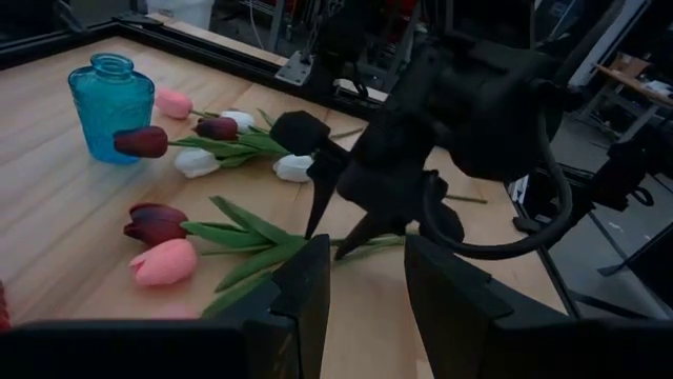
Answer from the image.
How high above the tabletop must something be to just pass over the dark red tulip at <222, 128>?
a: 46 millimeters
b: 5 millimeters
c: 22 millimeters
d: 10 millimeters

a

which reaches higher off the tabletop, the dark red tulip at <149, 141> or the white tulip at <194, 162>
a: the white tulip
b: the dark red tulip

b

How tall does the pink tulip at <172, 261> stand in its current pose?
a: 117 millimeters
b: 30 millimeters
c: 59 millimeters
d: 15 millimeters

b

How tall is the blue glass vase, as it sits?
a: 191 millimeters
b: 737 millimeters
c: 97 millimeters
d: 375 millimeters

c

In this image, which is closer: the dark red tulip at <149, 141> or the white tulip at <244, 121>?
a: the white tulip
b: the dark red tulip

b

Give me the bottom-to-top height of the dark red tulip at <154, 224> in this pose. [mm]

35 millimeters

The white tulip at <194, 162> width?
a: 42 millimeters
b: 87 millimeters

a

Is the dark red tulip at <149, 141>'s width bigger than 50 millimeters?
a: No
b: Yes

a

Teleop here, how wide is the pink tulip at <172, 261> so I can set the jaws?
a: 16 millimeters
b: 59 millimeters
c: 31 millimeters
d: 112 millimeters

c

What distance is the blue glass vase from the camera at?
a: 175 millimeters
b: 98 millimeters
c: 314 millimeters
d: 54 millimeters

c

